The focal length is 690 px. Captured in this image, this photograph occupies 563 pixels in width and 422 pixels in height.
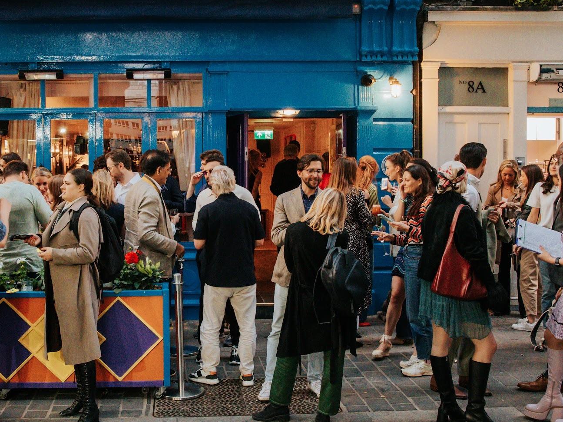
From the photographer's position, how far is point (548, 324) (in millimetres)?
5674

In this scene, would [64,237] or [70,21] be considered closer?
[64,237]

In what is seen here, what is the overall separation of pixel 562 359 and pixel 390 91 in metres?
5.02

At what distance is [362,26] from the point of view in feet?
31.8

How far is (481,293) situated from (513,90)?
591cm

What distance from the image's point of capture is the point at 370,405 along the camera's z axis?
6.12 metres

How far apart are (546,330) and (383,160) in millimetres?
3976

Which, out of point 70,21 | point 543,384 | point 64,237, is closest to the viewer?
point 64,237

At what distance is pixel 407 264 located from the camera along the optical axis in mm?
6959

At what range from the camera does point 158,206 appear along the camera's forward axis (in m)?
6.57

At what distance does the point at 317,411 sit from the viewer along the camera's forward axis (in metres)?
5.62

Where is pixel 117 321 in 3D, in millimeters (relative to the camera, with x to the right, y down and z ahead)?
(-1448, 976, 5990)

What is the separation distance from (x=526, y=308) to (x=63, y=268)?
6093 mm

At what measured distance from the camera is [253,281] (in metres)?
6.39

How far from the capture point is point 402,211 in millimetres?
7486

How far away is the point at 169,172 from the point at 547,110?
19.4ft

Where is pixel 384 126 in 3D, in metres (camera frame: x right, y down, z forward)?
(1.42, -1.19, 9.88)

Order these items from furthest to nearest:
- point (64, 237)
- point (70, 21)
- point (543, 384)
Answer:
1. point (70, 21)
2. point (543, 384)
3. point (64, 237)

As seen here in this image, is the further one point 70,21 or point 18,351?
point 70,21

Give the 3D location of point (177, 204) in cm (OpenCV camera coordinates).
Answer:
(-132, -8, 861)

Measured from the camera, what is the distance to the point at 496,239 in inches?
330

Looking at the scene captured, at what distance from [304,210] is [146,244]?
4.99ft

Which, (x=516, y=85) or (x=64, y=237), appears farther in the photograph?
(x=516, y=85)
